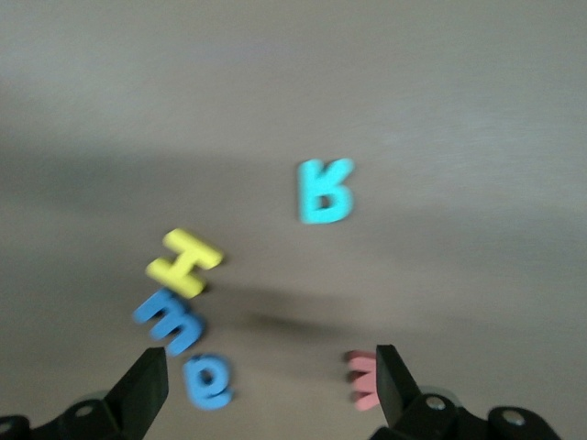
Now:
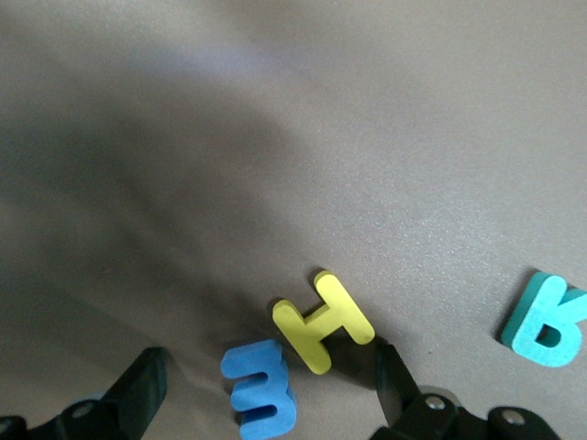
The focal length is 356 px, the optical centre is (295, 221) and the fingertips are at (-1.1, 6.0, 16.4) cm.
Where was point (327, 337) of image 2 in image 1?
[192, 269]
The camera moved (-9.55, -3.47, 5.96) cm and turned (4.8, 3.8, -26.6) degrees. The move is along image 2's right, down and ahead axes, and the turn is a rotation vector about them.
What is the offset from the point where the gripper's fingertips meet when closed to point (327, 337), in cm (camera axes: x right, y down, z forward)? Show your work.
Same point in image 1: (192, 269)
Lens distortion: small
With the camera's turn undone = (192, 269) rotated by (-4.8, -3.8, 26.6) degrees = (148, 241)
Shift in x = 148 - 327 = -179 px
Pixels from centre = 148 - 295 = -147 px
Depth = (focal length × move right - pixels from centre × move ahead) / shift = (356 × (-9.55) - (-147) × 5.96) / (-179) = (-3399.8 - (-876.12)) / (-179) = -2523.68 / (-179) = 14.1 cm
Right of the camera = (x - centre x) × depth / focal length = (327 - 295) × 14.1 / 356 = 1.3 cm
Down from the camera = (y - centre y) × depth / focal length = (337 - 221) × 14.1 / 356 = 4.6 cm
From the fingertips = (right, down, depth) - fingertips = (1.3, 4.6, 14.1) - (-1.1, 6.0, 16.4) = (2.4, -1.4, -2.3) cm
Would the fingertips close on that exact spot? maybe
